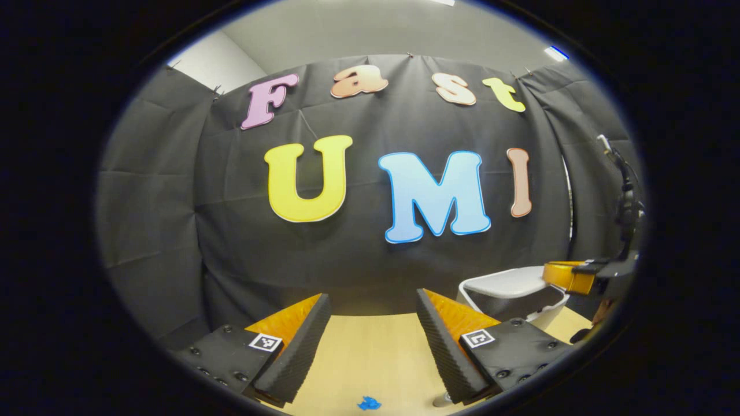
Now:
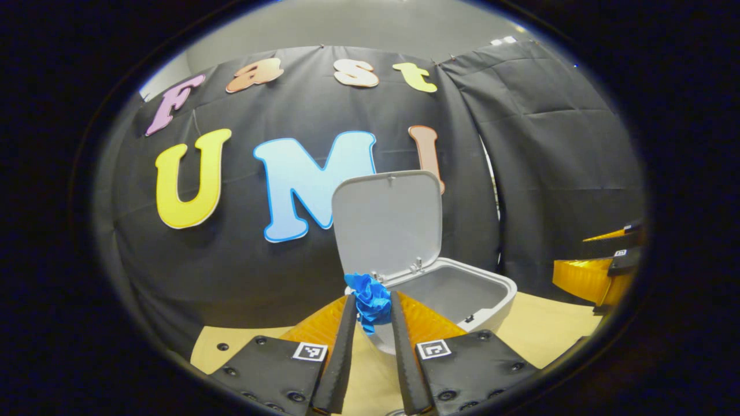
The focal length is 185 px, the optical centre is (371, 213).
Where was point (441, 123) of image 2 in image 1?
[531, 144]
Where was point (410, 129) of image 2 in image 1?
[508, 151]
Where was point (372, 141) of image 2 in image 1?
[479, 162]
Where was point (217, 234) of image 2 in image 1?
[334, 230]
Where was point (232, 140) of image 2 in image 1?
[352, 147]
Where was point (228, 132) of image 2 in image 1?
[349, 139]
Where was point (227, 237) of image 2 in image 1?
[346, 234]
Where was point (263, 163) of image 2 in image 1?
[387, 173]
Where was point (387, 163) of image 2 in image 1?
[489, 183]
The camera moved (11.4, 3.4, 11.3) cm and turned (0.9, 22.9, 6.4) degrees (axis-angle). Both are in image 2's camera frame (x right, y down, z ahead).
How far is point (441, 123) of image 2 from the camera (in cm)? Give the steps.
Same point in image 1: (531, 144)
Lens distortion: too large to triangulate
Estimated depth ≈ 72.7 cm
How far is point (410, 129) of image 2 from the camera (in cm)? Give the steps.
Same point in image 1: (508, 151)
Lens distortion: too large to triangulate
Estimated depth ≈ 65.5 cm
